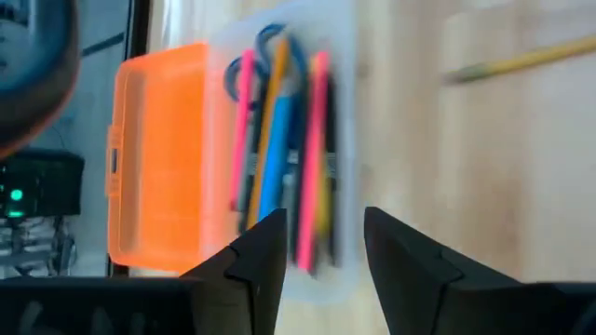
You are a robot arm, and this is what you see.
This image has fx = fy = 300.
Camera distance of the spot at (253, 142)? About 24.3 cm.
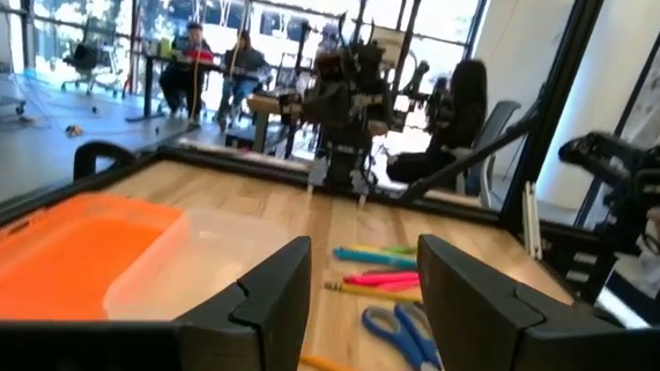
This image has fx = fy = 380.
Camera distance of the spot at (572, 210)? About 340.3 cm.
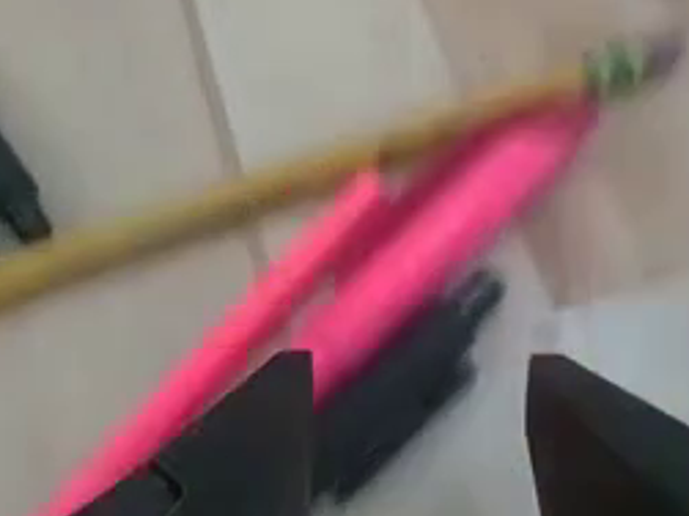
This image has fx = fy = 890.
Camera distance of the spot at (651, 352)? About 14.9 cm.
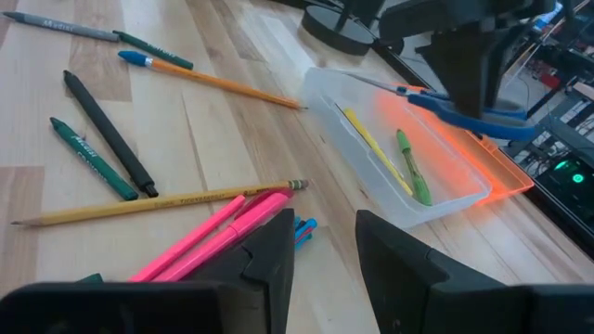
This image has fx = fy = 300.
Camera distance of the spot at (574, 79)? About 248.9 cm.
